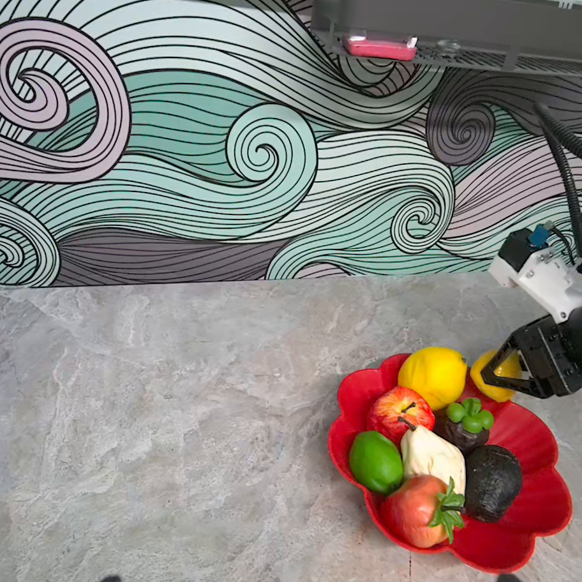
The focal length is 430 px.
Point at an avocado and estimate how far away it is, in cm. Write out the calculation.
Pixel: (492, 469)
Edges: (467, 483), (521, 484)
Size in the image = sqrt((521 - 467)^2 + (484 - 483)^2) = 54 px
Actual size ≈ 5.5 cm
Depth = focal length * actual size / size in the image = 430 * 5.5 / 54 = 43.8 cm
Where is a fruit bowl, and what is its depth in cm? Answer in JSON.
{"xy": [489, 546], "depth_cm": 40.2}
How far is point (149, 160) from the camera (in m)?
0.611
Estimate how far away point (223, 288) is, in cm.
70.3
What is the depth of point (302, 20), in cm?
55.2
